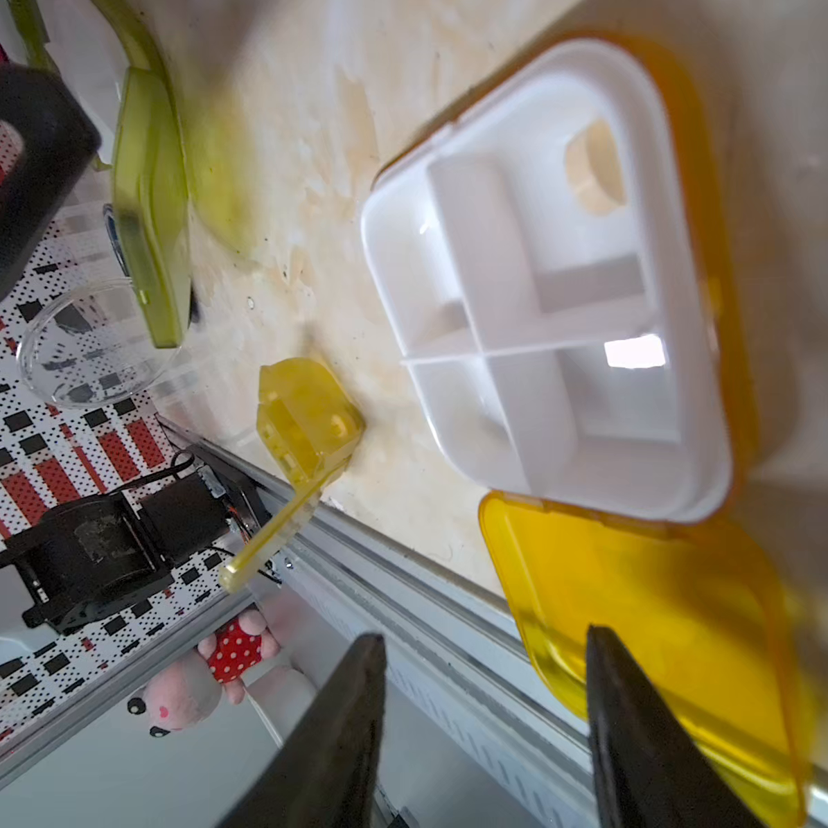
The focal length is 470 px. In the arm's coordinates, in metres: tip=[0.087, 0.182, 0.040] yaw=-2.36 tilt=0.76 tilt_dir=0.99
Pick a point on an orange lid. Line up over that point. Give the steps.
Orange lid: pixel (658, 623)
Where the gripper would land: (576, 562)
Offset right in the image ~ 0.022 m
Offset up in the image ~ -0.003 m
Image right, in the arm's axes = (cos(yaw), sin(yaw)) = (cos(-2.36), sin(-2.36)) = (-0.710, -0.704)
Image up, in the arm's axes = (-sin(yaw), cos(yaw)) = (0.704, -0.710)
Move = offset right * image right + offset up * image up = 0.022 * (-0.710, -0.704) + (-0.003) * (0.704, -0.710) = (-0.018, -0.013) m
Goal = tip + move = (0.087, 0.182) + (-0.018, -0.013) = (0.069, 0.169) m
Length of the move = sqrt((-0.018)**2 + (-0.013)**2) = 0.022 m
Lined up before the move (within 0.02 m)? 0.022 >= 0.02, so no
